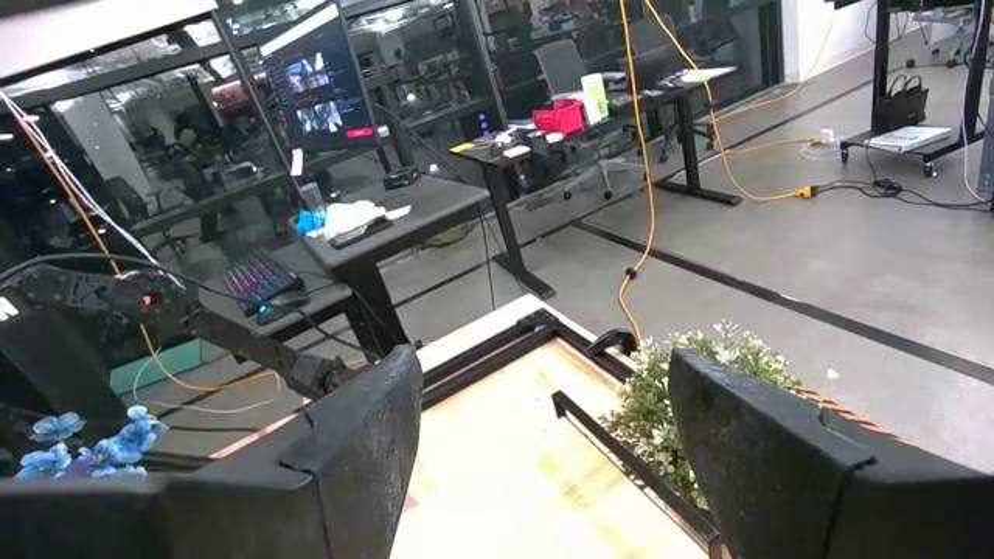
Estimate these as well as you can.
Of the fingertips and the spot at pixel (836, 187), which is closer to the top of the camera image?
The spot at pixel (836, 187).

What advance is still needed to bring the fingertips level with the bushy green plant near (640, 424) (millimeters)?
About 271 mm.

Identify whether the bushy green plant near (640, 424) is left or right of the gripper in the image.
Right.

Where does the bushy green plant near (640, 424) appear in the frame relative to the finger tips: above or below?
Below.

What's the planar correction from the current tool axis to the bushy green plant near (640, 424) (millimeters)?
106 mm right, then 217 mm down.

